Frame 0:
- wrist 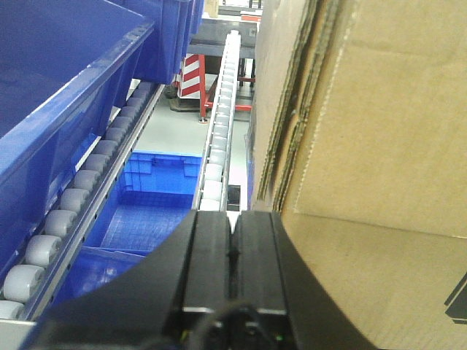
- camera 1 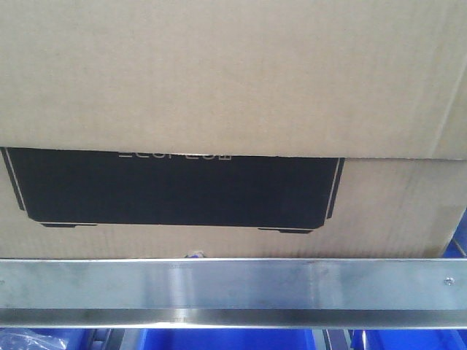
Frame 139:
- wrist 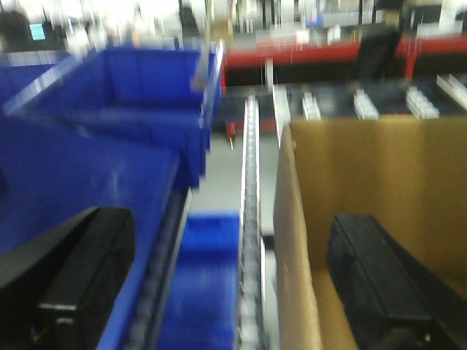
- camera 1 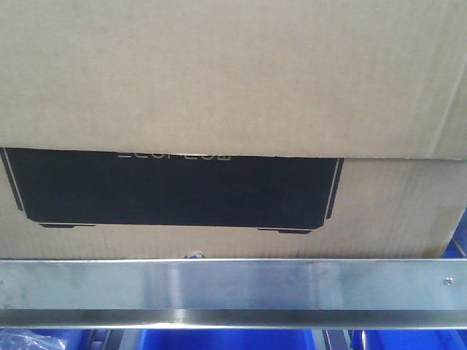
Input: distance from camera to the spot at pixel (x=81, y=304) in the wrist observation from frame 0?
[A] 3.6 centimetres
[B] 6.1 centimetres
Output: B
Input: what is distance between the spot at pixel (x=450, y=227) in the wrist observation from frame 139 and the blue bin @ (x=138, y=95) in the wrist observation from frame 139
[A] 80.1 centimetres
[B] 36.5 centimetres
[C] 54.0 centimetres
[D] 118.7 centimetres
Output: A
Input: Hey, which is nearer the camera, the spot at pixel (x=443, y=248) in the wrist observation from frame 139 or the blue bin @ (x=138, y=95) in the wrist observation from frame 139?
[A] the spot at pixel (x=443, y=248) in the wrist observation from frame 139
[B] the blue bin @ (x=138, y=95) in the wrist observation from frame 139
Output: A
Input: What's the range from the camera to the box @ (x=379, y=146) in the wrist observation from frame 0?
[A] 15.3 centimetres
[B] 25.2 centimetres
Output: A
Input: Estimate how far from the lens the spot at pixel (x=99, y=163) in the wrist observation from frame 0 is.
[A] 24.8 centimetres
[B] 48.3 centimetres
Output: B
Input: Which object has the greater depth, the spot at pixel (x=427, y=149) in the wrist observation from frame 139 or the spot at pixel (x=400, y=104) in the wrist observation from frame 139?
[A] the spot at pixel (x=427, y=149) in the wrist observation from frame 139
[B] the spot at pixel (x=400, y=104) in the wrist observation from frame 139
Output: B
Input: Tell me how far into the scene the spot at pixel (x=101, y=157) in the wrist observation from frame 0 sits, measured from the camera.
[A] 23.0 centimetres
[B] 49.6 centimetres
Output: B
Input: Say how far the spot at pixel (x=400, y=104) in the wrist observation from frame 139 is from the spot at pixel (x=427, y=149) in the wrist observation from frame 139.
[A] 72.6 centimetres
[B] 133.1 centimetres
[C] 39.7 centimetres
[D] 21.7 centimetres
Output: A
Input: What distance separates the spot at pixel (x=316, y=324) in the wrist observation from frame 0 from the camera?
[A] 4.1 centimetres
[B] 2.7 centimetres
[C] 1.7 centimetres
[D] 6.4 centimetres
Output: D
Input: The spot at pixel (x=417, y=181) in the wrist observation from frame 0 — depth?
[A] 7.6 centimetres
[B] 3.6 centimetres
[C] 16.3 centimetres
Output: C
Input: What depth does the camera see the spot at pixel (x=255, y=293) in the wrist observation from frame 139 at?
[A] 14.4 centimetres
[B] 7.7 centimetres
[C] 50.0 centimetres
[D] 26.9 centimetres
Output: C
